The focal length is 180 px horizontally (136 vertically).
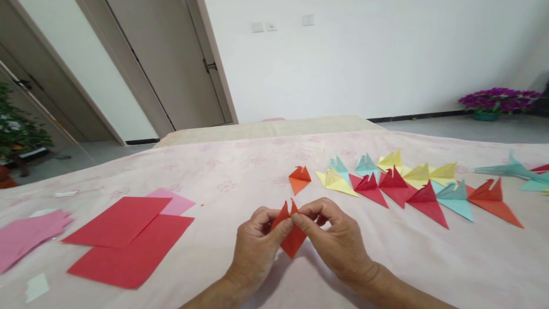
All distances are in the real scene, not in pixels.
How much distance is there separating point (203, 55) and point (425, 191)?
234.9 centimetres

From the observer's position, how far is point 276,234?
26.1cm

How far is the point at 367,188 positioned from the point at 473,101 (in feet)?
7.549

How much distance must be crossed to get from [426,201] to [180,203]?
541 millimetres

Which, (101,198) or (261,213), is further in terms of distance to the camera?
(101,198)

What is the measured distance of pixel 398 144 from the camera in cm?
63.2

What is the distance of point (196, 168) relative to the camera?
590 millimetres

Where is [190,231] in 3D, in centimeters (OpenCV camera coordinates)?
(-16.7, 20.0, 37.4)

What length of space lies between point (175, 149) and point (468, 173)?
0.925 meters

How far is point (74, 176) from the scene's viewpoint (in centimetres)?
69.2

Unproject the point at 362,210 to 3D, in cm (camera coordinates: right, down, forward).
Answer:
(17.7, 14.8, 38.9)

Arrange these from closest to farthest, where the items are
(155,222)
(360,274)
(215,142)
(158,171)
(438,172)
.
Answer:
(360,274), (155,222), (438,172), (158,171), (215,142)

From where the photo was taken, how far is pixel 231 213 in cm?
40.4

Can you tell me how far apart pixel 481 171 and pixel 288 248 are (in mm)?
525

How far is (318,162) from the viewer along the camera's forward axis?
0.566 meters

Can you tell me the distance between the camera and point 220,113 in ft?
7.282

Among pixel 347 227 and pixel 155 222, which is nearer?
pixel 347 227

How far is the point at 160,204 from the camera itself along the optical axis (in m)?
0.452

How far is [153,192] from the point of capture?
1.634 ft

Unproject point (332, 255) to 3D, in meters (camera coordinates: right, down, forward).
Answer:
(0.067, 0.154, 0.227)

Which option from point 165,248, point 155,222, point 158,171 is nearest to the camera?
point 165,248

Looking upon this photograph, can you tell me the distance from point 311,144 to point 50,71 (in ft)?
8.276

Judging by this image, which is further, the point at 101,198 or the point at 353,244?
the point at 101,198
